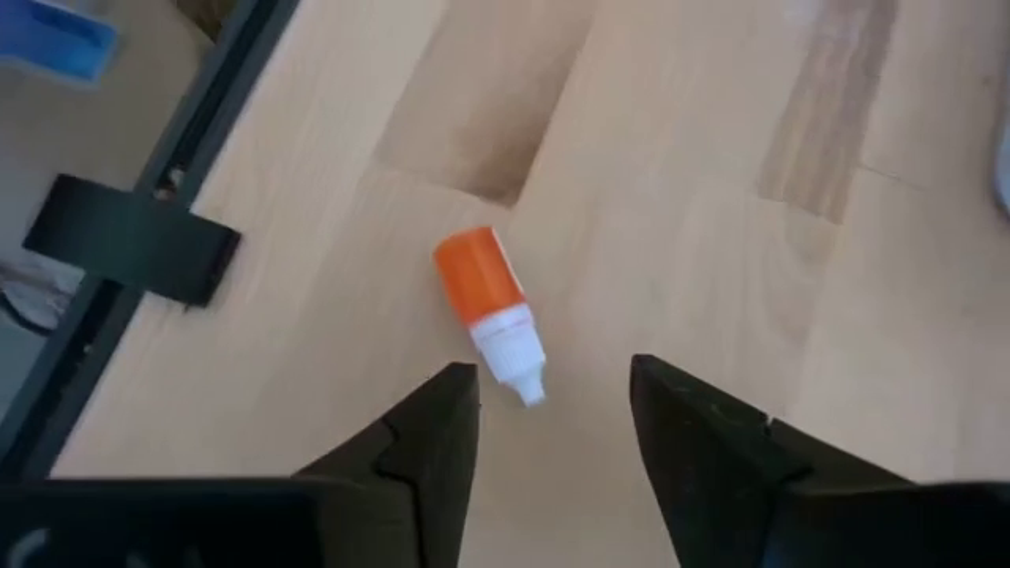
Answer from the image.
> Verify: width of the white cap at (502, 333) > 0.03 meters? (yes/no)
No
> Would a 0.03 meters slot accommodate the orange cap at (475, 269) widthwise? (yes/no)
Yes
